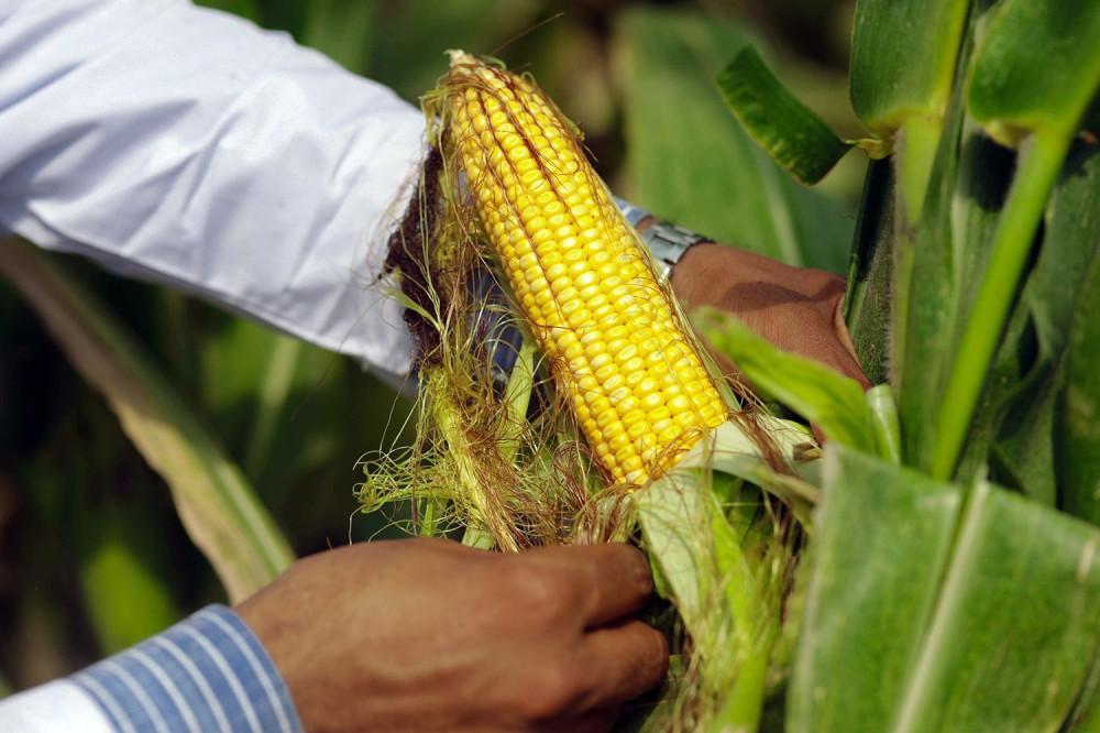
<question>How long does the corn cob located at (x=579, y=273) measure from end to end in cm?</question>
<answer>The longest side of the corn cob located at (x=579, y=273) is approximately 17 cm.</answer>
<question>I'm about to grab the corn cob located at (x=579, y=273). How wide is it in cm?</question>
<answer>For the corn cob located at (x=579, y=273), the width is 5 cm.</answer>
